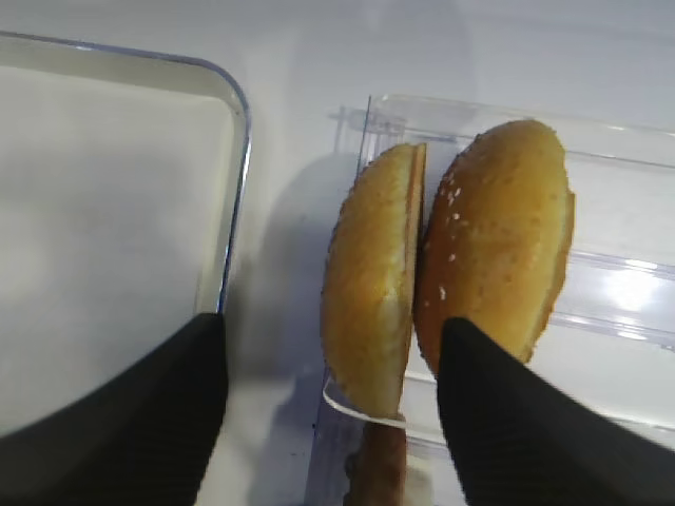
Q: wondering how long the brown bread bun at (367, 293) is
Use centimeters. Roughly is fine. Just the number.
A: 8
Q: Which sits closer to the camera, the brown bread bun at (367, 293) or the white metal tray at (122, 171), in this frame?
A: brown bread bun
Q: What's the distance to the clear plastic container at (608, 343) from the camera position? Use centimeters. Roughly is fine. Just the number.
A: 23
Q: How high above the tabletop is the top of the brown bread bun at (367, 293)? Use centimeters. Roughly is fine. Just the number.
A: 10
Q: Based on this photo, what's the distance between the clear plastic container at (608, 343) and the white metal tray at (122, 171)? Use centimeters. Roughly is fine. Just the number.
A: 24
